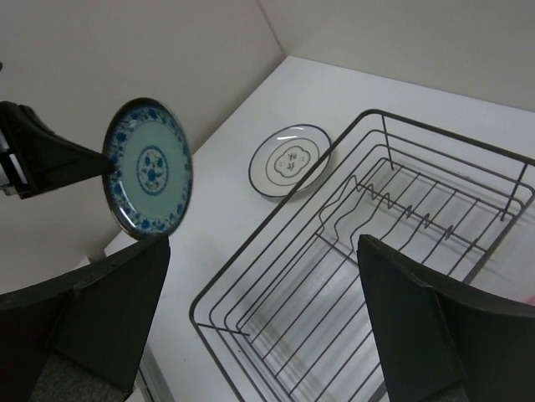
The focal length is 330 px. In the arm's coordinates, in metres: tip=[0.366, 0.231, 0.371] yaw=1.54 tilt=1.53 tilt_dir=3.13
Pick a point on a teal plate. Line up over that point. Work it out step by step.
Teal plate: at (147, 188)
Spot straight below the gripper: (395, 370)
Error right in the image ≈ -0.190 m
Error up in the image ≈ 0.152 m
Image right, in the arm's axes = (cos(yaw), sin(yaw)) = (cos(1.54), sin(1.54)) = (0.031, 1.000)
Image up, in the arm's axes = (-sin(yaw), cos(yaw)) = (-1.000, 0.031)
Move = error right × image right + error up × image up = -0.190 × (0.031, 1.000) + 0.152 × (-1.000, 0.031) = (-0.158, -0.185) m
Goal = tip + move = (0.366, 0.231) + (-0.158, -0.185) = (0.208, 0.046) m
Length of the move = √((-0.158)² + (-0.185)²) = 0.243 m
Lined up before moving (within 0.02 m)? 0.243 ≥ 0.02, so no
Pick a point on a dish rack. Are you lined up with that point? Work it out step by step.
Dish rack: at (281, 320)
Spot straight below the gripper: (395, 370)
Error right in the image ≈ -0.154 m
Error up in the image ≈ 0.080 m
Image right, in the arm's axes = (cos(yaw), sin(yaw)) = (cos(1.54), sin(1.54)) = (0.031, 1.000)
Image up, in the arm's axes = (-sin(yaw), cos(yaw)) = (-1.000, 0.031)
Move = error right × image right + error up × image up = -0.154 × (0.031, 1.000) + 0.080 × (-1.000, 0.031) = (-0.085, -0.152) m
Goal = tip + move = (0.366, 0.231) + (-0.085, -0.152) = (0.281, 0.079) m
Length of the move = √((-0.085)² + (-0.152)²) = 0.174 m
Lined up (within 0.02 m)? 0.174 ≥ 0.02, so no
